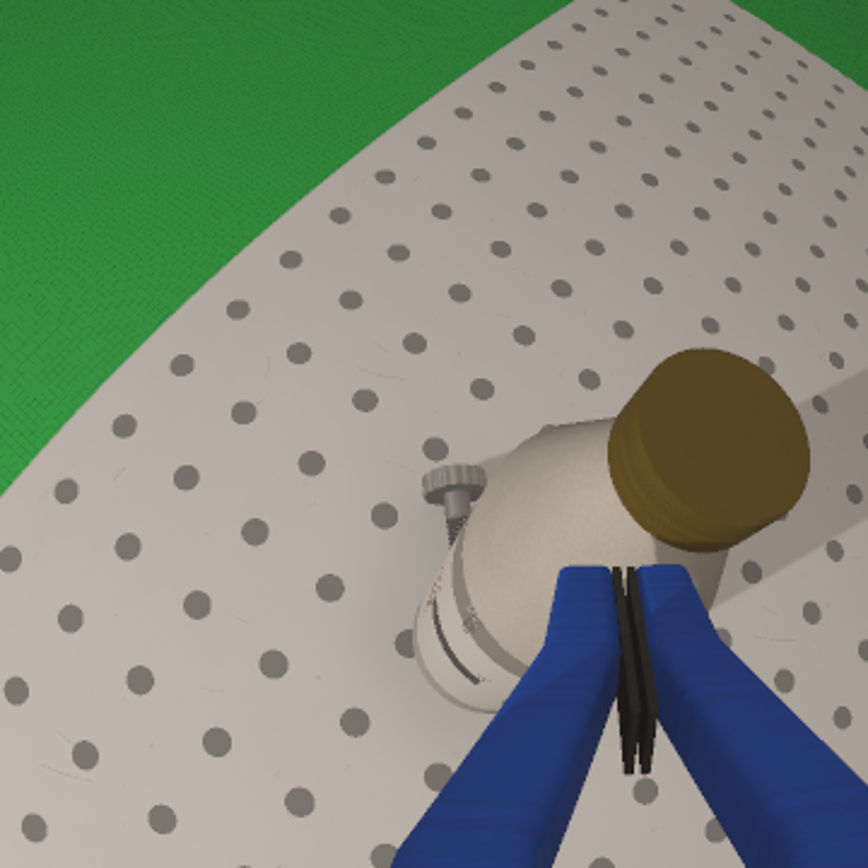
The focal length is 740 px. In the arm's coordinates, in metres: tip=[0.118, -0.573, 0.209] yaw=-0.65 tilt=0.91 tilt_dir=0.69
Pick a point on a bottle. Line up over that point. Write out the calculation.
Bottle: pixel (560, 507)
Going straight down, the gripper lands at: (445, 700)
Gap right in the image ≈ -0.002 m
Gap up in the image ≈ 0.021 m
Image right, in the arm's axes = (cos(yaw), sin(yaw)) = (cos(-0.65), sin(-0.65)) = (0.796, -0.605)
Image up, in the arm's axes = (-sin(yaw), cos(yaw)) = (0.605, 0.796)
Move = gap right · image right + gap up · image up = -0.002 · (0.796, -0.605) + 0.021 · (0.605, 0.796) = (0.011, 0.018) m
New position = tip + move = (0.118, -0.573) + (0.011, 0.018) = (0.129, -0.555) m
Length of the move = √(0.011² + 0.018²) = 0.021 m
Lined up before moving (within 0.02 m)? 0.021 ≥ 0.02, so no
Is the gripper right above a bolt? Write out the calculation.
Bolt: pixel (454, 493)
Going straight down, the gripper lands at: (445, 700)
Gap right in the image ≈ -0.002 m
Gap up in the image ≈ 0.072 m
Image right, in the arm's axes = (cos(yaw), sin(yaw)) = (cos(-0.65), sin(-0.65)) = (0.796, -0.605)
Image up, in the arm's axes = (-sin(yaw), cos(yaw)) = (0.605, 0.796)
Move = gap right · image right + gap up · image up = -0.002 · (0.796, -0.605) + 0.072 · (0.605, 0.796) = (0.042, 0.059) m
New position = tip + move = (0.118, -0.573) + (0.042, 0.059) = (0.160, -0.514) m
Length of the move = √(0.042² + 0.059²) = 0.072 m
Lined up (within 0.02 m)? 0.072 ≥ 0.02, so no
